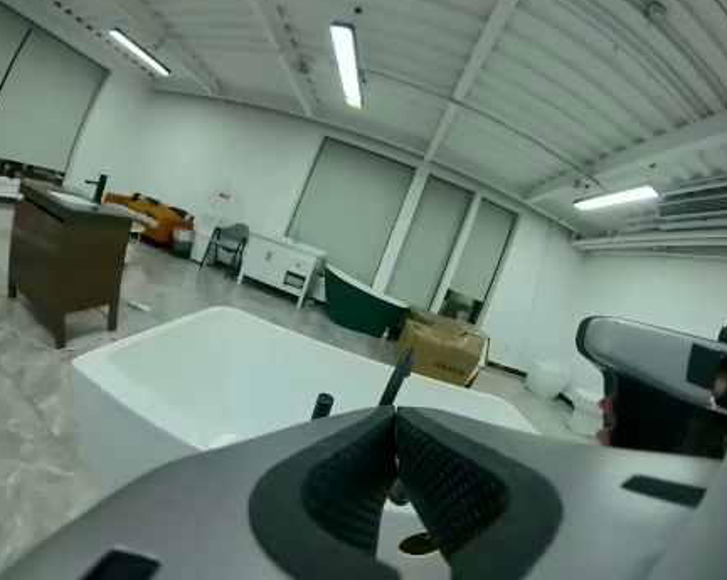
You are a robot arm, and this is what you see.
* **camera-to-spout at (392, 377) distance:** 0.44m.
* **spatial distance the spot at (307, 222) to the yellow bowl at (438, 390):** No yellow bowl visible.
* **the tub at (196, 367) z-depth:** 0.86m.
